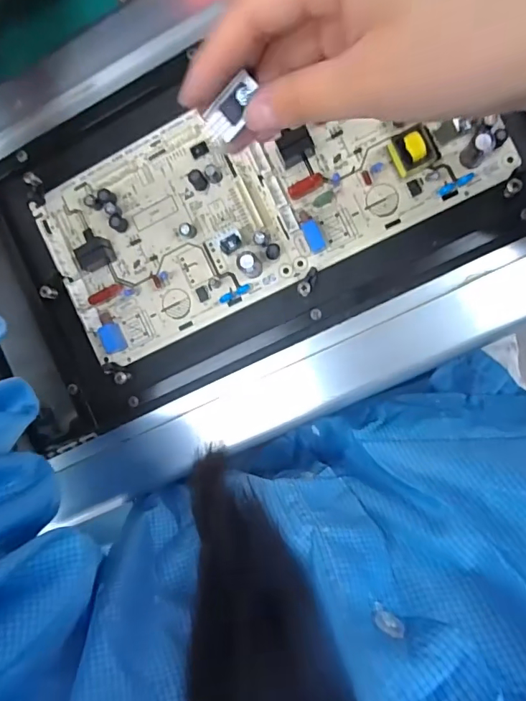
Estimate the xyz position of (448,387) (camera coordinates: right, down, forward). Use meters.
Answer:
(0.181, 0.035, 0.465)

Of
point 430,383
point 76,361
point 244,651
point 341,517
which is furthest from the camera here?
point 430,383

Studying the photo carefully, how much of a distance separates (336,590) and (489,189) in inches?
9.34

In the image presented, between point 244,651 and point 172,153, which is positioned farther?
point 172,153

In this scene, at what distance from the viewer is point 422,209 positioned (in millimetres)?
287

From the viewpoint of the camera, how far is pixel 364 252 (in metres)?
0.29

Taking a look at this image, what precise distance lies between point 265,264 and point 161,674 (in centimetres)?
22.1

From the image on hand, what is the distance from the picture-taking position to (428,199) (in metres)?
0.29

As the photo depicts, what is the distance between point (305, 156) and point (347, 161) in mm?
26

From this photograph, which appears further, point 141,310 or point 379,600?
point 141,310

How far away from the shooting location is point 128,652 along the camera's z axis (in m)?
0.19

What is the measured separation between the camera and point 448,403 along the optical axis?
314mm

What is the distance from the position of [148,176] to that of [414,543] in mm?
267

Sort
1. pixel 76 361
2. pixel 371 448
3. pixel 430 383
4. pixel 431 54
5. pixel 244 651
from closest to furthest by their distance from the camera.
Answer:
pixel 431 54 → pixel 244 651 → pixel 371 448 → pixel 76 361 → pixel 430 383

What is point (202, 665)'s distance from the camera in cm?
18.8

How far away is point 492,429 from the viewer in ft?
0.87

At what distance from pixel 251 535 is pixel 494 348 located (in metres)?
0.36

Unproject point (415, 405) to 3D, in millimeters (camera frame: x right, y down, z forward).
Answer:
(103, 37, 321)

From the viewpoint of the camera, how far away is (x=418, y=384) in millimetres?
471

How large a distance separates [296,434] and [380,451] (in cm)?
8.5

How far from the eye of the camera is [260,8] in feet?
0.54

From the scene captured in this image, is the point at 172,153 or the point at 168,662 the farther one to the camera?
the point at 172,153

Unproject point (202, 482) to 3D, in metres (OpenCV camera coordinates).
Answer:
(-0.035, 0.076, 0.267)
